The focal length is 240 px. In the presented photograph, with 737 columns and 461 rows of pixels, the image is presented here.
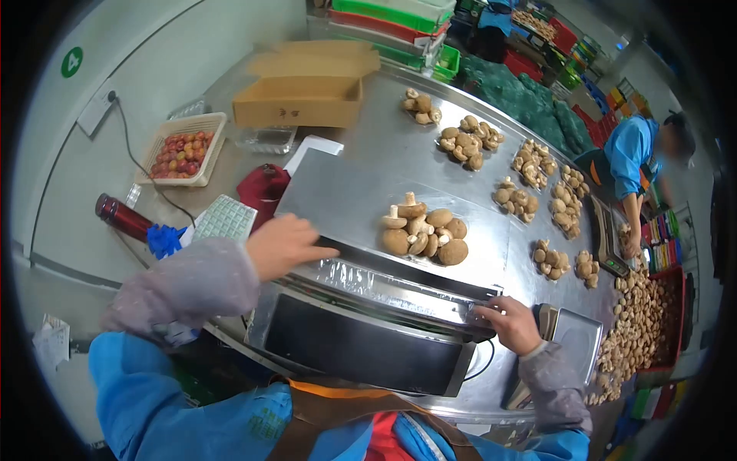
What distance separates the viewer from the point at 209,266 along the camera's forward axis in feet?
0.761

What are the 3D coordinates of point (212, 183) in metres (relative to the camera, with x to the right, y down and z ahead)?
(-0.491, -0.132, 0.604)

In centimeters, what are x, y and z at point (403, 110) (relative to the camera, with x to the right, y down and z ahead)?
(11.2, -39.7, 74.0)

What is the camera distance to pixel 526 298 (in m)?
0.586

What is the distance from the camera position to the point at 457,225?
0.426m

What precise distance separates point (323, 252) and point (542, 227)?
771mm

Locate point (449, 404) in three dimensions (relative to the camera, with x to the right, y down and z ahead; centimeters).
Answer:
(21.7, 49.2, 48.5)

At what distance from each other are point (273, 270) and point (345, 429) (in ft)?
0.717

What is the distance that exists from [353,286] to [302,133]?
48.4cm

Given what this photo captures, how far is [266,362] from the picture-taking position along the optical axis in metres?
0.435

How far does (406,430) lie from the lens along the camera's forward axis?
198 mm

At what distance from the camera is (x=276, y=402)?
7.35 inches

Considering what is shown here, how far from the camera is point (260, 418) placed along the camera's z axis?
0.148m

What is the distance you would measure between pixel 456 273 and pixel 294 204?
1.135 ft

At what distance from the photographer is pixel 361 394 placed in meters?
0.266

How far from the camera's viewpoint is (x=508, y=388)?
486 millimetres
